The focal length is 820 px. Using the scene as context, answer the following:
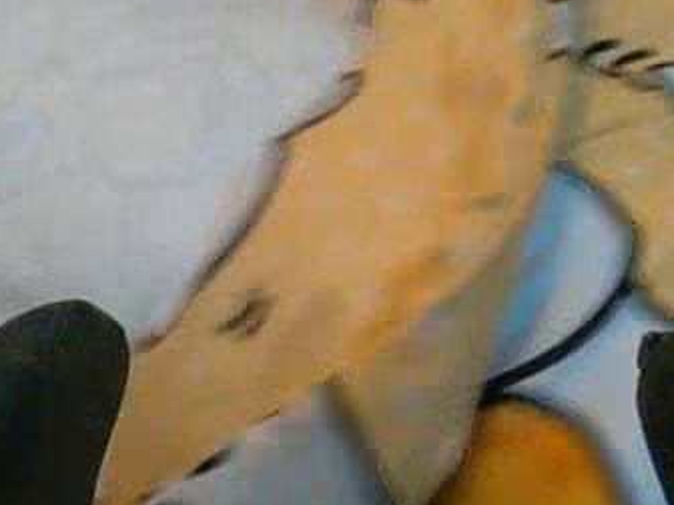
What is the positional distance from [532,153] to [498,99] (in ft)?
0.103

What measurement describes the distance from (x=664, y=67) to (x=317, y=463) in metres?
0.253

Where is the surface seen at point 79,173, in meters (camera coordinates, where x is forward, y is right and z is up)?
(0.440, -0.139, 0.042)

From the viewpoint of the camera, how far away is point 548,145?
303 millimetres

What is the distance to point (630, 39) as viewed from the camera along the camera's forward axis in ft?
1.324

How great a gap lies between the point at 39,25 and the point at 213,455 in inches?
15.69

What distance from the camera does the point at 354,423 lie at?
0.266 metres

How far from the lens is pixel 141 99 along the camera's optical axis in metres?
0.484

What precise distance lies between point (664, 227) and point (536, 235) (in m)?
0.049

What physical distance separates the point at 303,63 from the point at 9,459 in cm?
45.0

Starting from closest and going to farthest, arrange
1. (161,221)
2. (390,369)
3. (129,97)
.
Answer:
(390,369) → (161,221) → (129,97)

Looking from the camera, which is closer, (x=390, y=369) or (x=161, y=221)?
(x=390, y=369)

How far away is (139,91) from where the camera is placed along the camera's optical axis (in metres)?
0.490

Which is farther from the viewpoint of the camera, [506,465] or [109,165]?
[109,165]

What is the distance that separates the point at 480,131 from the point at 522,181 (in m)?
0.032

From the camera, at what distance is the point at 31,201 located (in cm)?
43.5

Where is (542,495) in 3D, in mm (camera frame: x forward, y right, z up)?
(265, 67, -80)

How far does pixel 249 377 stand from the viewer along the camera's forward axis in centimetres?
31.2

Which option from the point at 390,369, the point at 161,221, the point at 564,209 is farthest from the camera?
the point at 161,221

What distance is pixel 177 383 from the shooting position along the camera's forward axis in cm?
33.5

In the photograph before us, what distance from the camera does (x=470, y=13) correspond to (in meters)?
0.367

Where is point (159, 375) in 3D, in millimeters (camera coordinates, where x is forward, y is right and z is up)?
(343, -75, -52)

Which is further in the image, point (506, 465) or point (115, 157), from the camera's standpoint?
point (115, 157)
